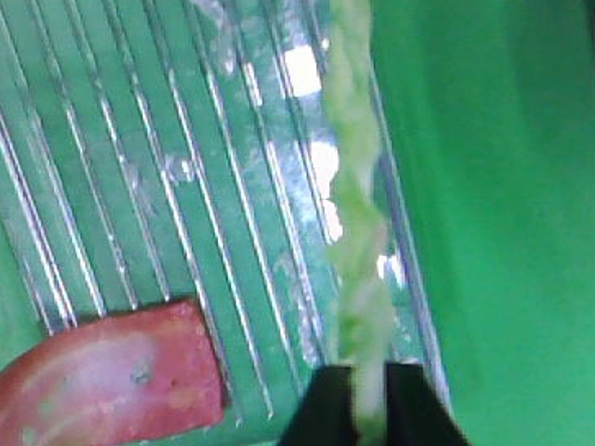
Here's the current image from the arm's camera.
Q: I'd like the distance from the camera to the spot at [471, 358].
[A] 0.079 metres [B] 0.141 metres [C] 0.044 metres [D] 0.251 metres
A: [D] 0.251 metres
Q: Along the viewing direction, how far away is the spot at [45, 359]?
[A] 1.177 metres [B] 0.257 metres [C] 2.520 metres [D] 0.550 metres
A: [B] 0.257 metres
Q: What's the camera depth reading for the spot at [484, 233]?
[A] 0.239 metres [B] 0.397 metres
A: [A] 0.239 metres
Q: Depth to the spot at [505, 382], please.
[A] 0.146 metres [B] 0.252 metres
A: [B] 0.252 metres
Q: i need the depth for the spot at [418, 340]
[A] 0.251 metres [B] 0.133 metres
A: [A] 0.251 metres
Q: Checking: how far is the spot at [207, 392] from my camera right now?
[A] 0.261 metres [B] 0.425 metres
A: [A] 0.261 metres
